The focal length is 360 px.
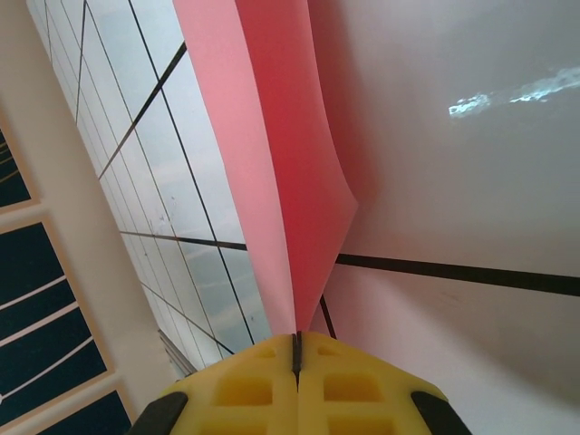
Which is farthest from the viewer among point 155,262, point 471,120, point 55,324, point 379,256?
point 55,324

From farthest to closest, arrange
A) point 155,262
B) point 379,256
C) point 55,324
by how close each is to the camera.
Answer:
point 55,324 > point 155,262 > point 379,256

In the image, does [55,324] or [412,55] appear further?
[55,324]

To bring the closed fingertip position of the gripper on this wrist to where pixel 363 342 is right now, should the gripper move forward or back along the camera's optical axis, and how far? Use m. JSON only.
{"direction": "forward", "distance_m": 0.037}

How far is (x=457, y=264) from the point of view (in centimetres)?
8.6

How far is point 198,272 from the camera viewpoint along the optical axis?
28.8 centimetres

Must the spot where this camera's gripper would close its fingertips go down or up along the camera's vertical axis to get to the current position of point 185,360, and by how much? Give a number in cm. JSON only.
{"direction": "down", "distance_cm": 18.3}

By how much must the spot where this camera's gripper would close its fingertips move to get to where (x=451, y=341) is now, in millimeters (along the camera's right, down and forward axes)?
(41, -2, 2)

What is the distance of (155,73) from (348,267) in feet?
0.545

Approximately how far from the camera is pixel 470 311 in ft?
0.285

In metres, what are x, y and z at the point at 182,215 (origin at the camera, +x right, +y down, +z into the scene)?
(-0.080, -0.005, 0.268)

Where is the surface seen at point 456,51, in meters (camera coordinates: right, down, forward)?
(0.032, -0.033, 0.068)

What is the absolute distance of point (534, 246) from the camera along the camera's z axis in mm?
69

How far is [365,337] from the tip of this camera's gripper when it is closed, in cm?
4.4

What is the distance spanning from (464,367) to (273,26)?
101mm

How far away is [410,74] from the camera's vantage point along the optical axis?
0.256ft

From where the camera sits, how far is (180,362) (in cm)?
60.8

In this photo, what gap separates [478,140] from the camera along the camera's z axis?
71 mm

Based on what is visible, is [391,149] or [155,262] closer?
[391,149]

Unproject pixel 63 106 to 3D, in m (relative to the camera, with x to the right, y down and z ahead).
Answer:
(-0.407, -0.207, 0.639)

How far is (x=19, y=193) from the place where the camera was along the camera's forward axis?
61.4 cm

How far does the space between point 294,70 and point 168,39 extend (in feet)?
0.381

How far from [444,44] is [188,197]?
19.9cm

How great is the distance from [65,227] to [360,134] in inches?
27.31

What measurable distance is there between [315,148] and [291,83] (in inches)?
0.68

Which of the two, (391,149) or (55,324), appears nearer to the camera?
(391,149)

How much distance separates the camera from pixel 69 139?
64.3 centimetres
